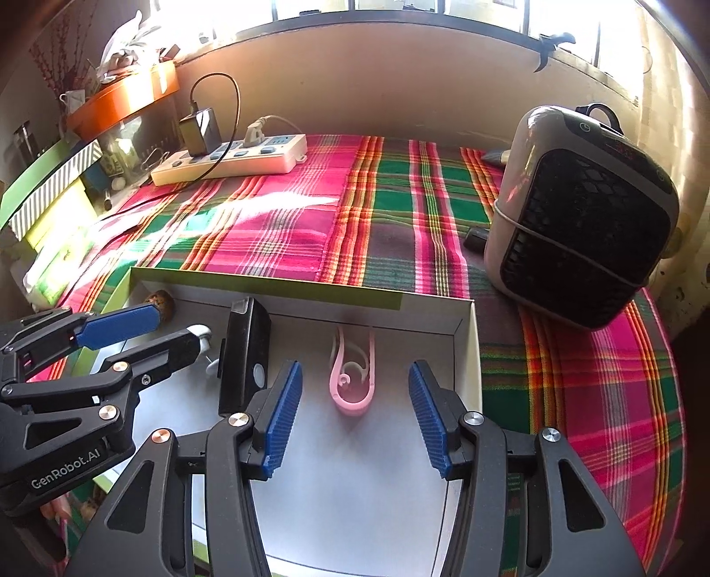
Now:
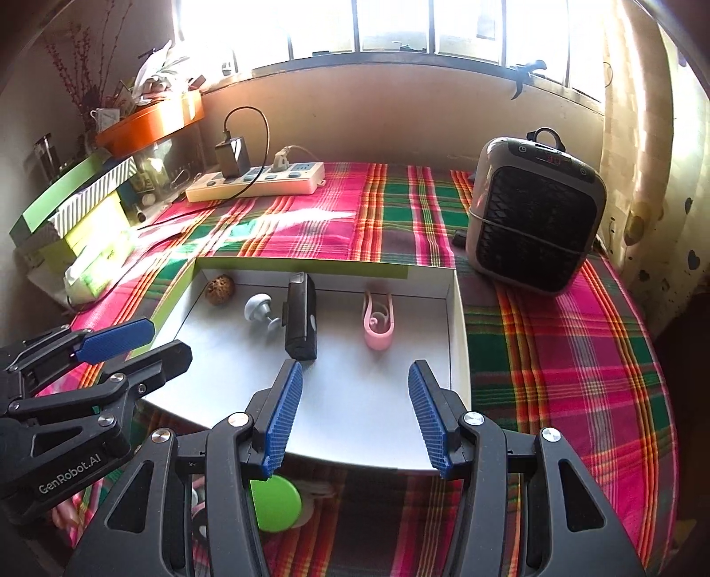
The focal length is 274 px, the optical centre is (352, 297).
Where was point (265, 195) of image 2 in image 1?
[233, 175]
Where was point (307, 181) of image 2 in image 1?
[282, 157]
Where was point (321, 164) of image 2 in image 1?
[302, 137]
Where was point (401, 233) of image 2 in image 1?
[396, 229]
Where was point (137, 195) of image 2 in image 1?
[108, 179]
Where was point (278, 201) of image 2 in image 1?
[246, 183]
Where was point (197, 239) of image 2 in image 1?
[152, 234]
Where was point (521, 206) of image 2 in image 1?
[574, 212]
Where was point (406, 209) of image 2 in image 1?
[405, 195]
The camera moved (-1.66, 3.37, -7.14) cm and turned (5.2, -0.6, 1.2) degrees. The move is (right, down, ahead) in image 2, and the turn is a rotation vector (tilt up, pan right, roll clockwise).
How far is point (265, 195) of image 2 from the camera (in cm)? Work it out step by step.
In image 1: (233, 175)
Lens distortion: too large to triangulate
Depth by eye ≈ 39.0 cm
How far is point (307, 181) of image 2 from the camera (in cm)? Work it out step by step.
In image 1: (282, 157)
Lens distortion: too large to triangulate
Depth by eye ≈ 36.6 cm
